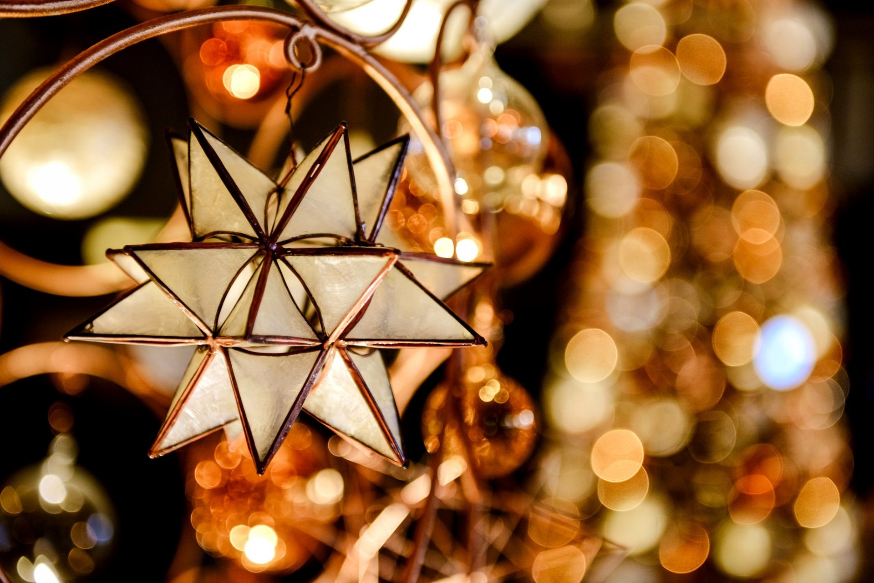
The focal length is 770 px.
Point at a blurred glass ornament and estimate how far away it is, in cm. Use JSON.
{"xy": [497, 160], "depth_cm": 38.3}
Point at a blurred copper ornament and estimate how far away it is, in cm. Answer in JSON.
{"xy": [497, 423], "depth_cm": 37.4}
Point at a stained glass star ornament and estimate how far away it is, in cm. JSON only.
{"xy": [286, 298], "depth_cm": 21.6}
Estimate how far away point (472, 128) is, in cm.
38.0
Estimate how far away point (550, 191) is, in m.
0.407
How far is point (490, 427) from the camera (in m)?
0.374
